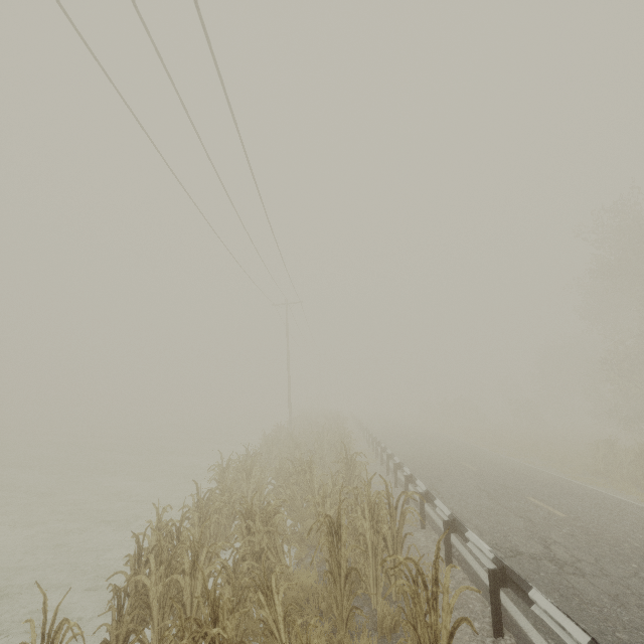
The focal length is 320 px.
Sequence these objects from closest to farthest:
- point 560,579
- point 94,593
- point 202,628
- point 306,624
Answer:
1. point 202,628
2. point 306,624
3. point 560,579
4. point 94,593

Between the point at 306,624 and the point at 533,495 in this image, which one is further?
the point at 533,495

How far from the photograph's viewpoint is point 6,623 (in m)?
5.85

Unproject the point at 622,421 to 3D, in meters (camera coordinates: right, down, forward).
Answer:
(20.06, 6.62, 21.50)

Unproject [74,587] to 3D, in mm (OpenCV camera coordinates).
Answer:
(-5322, 5713, 6938)

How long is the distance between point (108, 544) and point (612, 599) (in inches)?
450

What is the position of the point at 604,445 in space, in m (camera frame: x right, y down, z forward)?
(15.16, 6.62, 17.30)

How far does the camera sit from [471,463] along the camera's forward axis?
53.5 ft

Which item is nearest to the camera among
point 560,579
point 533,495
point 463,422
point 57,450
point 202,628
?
point 202,628

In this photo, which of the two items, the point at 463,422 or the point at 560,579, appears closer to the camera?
the point at 560,579

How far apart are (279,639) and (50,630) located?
8.73 feet

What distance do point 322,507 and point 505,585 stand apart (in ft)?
11.1

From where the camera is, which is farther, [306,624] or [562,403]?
[562,403]

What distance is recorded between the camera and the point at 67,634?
5.57 m

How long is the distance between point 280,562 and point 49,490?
13.6 m

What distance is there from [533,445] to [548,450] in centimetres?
99

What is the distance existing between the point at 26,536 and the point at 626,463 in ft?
78.5

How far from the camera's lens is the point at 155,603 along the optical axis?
14.8ft

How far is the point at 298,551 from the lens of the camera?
7605mm

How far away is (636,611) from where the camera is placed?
203 inches
